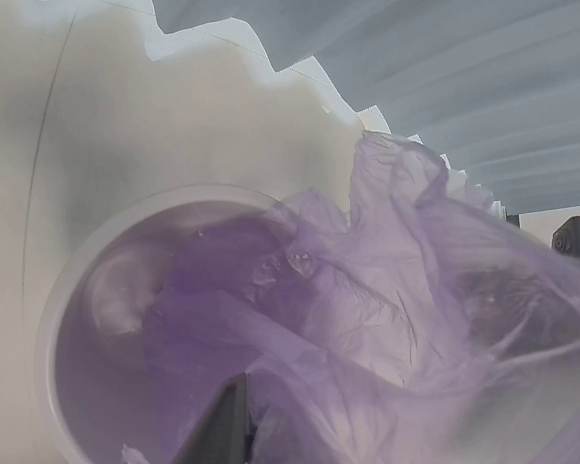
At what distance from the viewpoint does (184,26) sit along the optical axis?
358mm

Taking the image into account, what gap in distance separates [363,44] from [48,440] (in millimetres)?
751

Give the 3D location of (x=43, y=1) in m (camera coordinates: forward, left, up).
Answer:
(0.234, 0.325, 0.323)

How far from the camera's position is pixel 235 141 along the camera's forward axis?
426 millimetres

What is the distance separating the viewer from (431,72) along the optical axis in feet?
1.48

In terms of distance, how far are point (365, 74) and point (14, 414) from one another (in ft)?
2.46

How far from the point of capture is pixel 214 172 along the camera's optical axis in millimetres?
402

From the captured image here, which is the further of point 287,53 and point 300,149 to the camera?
point 300,149

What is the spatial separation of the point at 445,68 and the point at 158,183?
50.3 cm

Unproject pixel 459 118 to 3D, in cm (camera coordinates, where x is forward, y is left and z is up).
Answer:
(64.3, -42.4, 27.5)

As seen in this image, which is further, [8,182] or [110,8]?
[110,8]

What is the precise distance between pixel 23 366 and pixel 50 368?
232mm

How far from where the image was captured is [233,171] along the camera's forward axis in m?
0.42

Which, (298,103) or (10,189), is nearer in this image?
(10,189)

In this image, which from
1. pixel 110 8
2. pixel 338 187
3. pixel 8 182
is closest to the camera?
pixel 8 182

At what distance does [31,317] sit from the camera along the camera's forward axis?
23.7cm

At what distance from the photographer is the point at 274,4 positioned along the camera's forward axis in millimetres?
361

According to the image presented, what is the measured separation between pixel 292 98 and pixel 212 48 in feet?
0.56

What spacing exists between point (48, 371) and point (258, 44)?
0.55 m

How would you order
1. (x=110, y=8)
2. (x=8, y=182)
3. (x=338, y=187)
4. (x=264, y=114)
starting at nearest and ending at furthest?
(x=8, y=182) < (x=110, y=8) < (x=264, y=114) < (x=338, y=187)

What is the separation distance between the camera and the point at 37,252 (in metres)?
0.25

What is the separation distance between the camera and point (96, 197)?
29.4 centimetres

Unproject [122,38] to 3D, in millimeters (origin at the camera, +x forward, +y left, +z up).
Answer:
(312, 226, 276)
